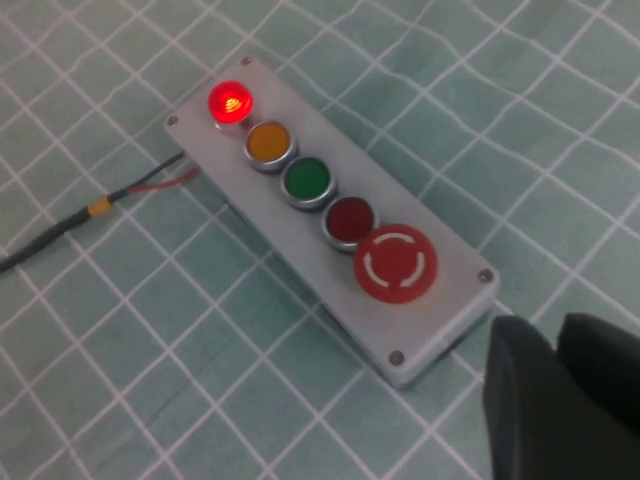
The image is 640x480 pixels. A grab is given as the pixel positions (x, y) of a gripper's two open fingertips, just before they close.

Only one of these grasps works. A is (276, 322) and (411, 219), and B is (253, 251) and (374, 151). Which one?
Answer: B

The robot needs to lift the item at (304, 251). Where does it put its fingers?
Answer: [[260, 260], [381, 156]]

